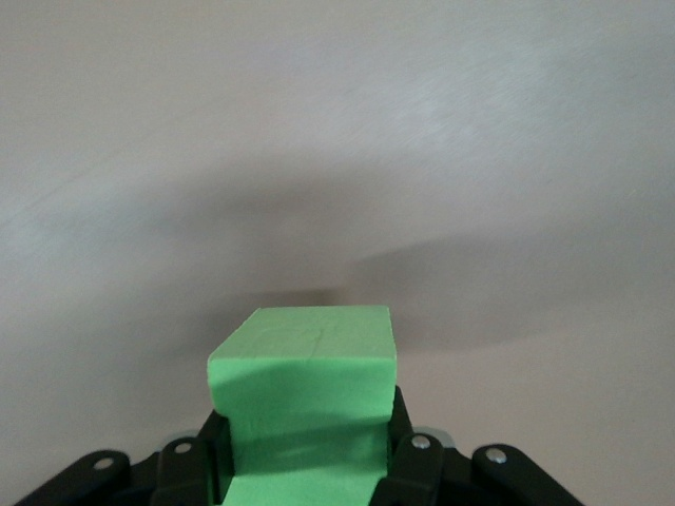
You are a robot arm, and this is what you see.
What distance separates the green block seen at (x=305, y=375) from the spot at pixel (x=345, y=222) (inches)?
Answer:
Best guess: 4.9 in.
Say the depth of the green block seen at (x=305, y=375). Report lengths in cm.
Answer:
Roughly 12.0 cm from the viewpoint.
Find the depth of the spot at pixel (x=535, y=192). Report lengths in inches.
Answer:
Roughly 8.9 in.
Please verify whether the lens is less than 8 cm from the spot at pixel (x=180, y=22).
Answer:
nope
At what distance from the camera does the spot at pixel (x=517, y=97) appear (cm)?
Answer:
It's 21.4 cm away.
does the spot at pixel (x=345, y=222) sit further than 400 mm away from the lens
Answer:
nope
